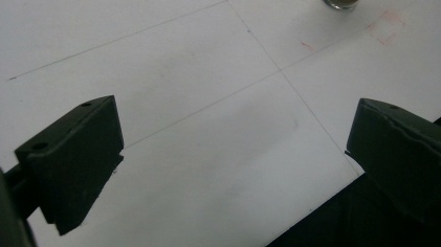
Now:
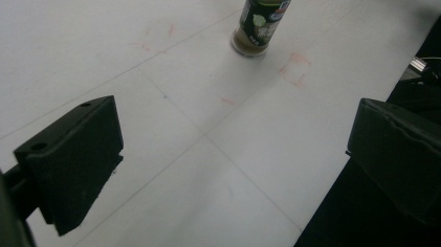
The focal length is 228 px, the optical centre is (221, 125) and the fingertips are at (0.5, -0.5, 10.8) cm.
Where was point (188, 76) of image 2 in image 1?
[272, 17]
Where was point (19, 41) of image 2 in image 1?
out of view
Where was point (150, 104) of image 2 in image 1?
[234, 34]
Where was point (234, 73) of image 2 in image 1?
[318, 21]
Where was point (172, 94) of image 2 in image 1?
[255, 30]
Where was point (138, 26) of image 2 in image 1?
out of view
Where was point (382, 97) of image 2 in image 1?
out of view
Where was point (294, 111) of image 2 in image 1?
[375, 67]
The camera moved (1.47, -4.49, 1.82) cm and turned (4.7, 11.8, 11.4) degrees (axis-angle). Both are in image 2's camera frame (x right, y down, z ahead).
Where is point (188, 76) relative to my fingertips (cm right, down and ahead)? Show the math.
Same point in image 1: (272, 17)
Lens distortion: small
Corrected for the turn = (272, 17) rotated by (-4.7, -11.8, -11.4) degrees = (204, 37)
Shift in y = 37 − 76 = -39 px
Pixels from centre = 37 − 125 = -88 px
Depth = (focal length × move down − pixels from centre × move ahead) ÷ shift = (228 × (-4.49) − (-88) × 1.82) ÷ (-39) = (-1023.72 − (-160.16)) ÷ (-39) = -863.56 ÷ (-39) = 22.1 cm
Right of the camera = (x − centre x) × depth ÷ focal length = (188 − 221) × 22.1 ÷ 228 = -3.2 cm
Down from the camera = (y − centre y) × depth ÷ focal length = (76 − 125) × 22.1 ÷ 228 = -4.7 cm
From the fingertips = (right, down, depth) − fingertips = (-3.2, -4.7, 22.1) − (0.5, -0.5, 10.8) = (-3.7, -4.2, 11.3) cm
Between the fingers? no
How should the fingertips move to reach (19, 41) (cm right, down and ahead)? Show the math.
Same point in image 1: out of view, so can't triangulate
Depth ≈ 19.6 cm
Right of the camera ≈ -17.5 cm
Down from the camera ≈ -7.3 cm
From the fingertips = (right, down, depth) − fingertips = (-17.5, -7.3, 19.6) − (0.5, -0.5, 10.8) = (-18.0, -6.8, 8.8) cm
Between the fingers? no
